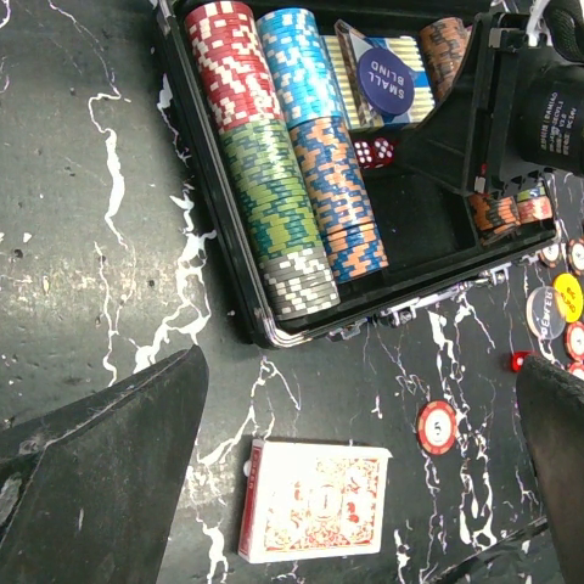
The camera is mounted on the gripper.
Should the end effector go left or right so it's aligned with the red-backed card deck?
left
How far left/right must the TCP travel to sit in line with the case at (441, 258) (cm)? Just the number. Count right as positive.
5.8
In this picture, the yellow disc is left of the gripper or right?
right
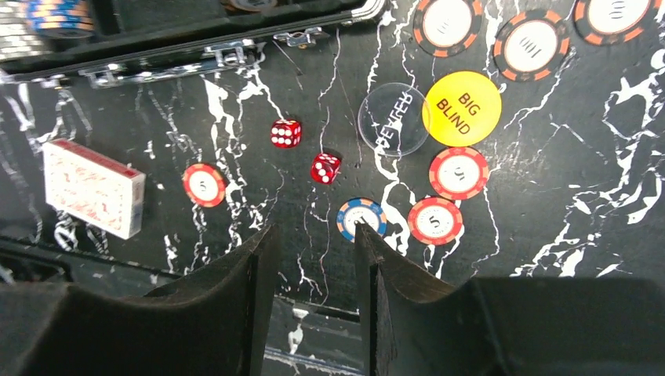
Should the end effector go left or right so it's aligned with the case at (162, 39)?
left
How far left/right must the TCP travel to sit in line with the latch at (301, 39) (cm)? Just the number. Count right as positive.
-0.9
In this picture, the blue disc at (361, 211) is left of the gripper or right?
right
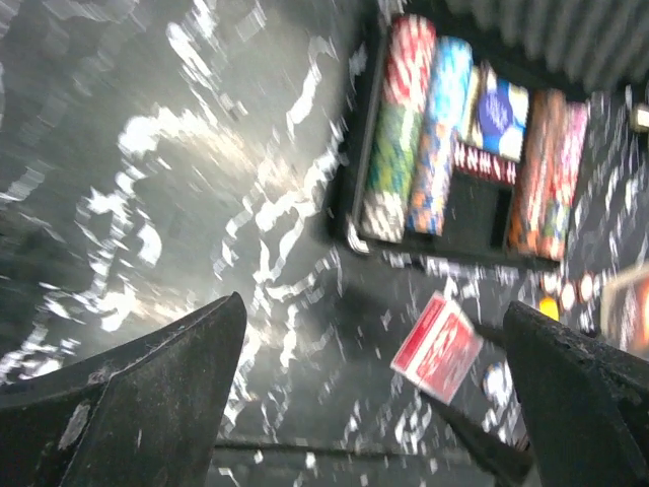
Should the end effector go left or right so it's aligned with the red-backed card deck?
right
